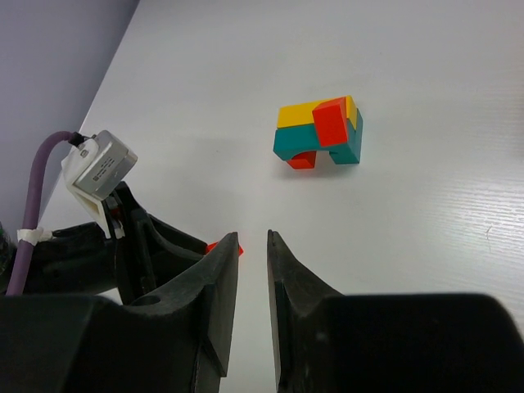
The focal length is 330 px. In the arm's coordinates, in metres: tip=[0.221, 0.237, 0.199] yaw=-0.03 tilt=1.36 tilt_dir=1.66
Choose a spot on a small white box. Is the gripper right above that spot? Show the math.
Small white box: at (98, 168)
Where the gripper would land: (355, 295)
Offset right in the picture ~ -0.116 m
Offset up in the picture ~ 0.069 m
Picture right, in the arm's axes = (cos(yaw), sin(yaw)) = (cos(-0.03), sin(-0.03)) = (1.000, -0.030)
Picture up, in the arm's axes = (-sin(yaw), cos(yaw)) = (0.030, 1.000)
Move = offset right * picture right + offset up * picture up = -0.116 * (1.000, -0.030) + 0.069 * (0.030, 1.000) = (-0.114, 0.072) m
New position = tip + move = (0.221, 0.237) + (-0.114, 0.072) = (0.107, 0.309) m
Distance to move = sqrt((-0.114)**2 + 0.072**2) = 0.135 m
Lined up (within 0.02 m)? 0.135 >= 0.02, so no
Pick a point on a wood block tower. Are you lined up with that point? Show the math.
Wood block tower: at (319, 133)
Where the gripper would land: (355, 295)
Offset right in the picture ~ 0.003 m
Offset up in the picture ~ 0.133 m
Picture right, in the arm's axes = (cos(yaw), sin(yaw)) = (cos(-0.03), sin(-0.03)) = (1.000, -0.030)
Picture up, in the arm's axes = (-sin(yaw), cos(yaw)) = (0.030, 1.000)
Move = offset right * picture right + offset up * picture up = 0.003 * (1.000, -0.030) + 0.133 * (0.030, 1.000) = (0.007, 0.133) m
New position = tip + move = (0.221, 0.237) + (0.007, 0.133) = (0.228, 0.370) m
Distance to move = sqrt(0.007**2 + 0.133**2) = 0.133 m
Lined up (within 0.02 m)? 0.133 >= 0.02, so no
